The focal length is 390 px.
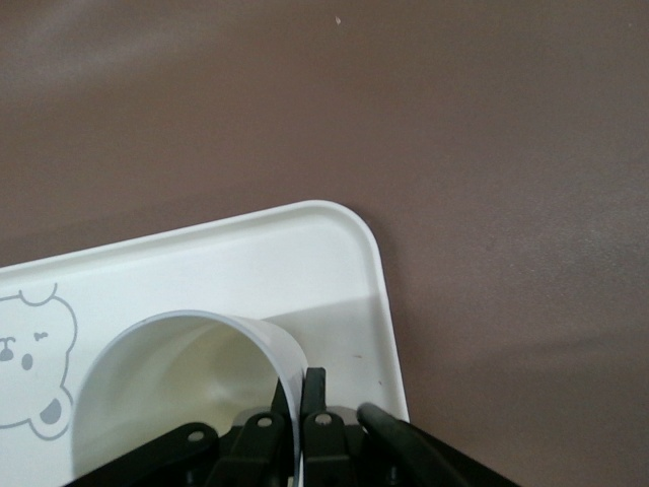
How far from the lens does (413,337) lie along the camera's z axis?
190mm

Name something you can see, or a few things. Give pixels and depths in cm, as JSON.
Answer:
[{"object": "tray", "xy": [303, 264], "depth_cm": 20.4}, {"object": "cup wall", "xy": [183, 390], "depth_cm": 18.2}]

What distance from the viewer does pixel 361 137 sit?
210mm

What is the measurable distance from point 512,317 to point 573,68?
12.6cm

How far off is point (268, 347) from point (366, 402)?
0.263 ft

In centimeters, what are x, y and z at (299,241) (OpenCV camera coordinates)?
(-1.4, -0.2, 20.7)

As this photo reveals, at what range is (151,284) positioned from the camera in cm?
22.2

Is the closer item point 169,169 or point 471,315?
point 471,315

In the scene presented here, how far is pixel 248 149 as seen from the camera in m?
0.22

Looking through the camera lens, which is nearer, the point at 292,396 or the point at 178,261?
the point at 292,396

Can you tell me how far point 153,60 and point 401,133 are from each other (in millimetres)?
165

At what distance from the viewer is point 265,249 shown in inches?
8.28

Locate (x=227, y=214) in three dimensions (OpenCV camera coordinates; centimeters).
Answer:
(-5.6, -1.7, 22.1)

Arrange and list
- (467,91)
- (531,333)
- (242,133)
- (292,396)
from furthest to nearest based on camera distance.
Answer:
(242,133), (467,91), (531,333), (292,396)

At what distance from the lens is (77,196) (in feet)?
0.80

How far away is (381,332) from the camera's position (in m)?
0.19

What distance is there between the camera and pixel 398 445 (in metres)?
0.10

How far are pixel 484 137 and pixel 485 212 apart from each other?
1.52 inches
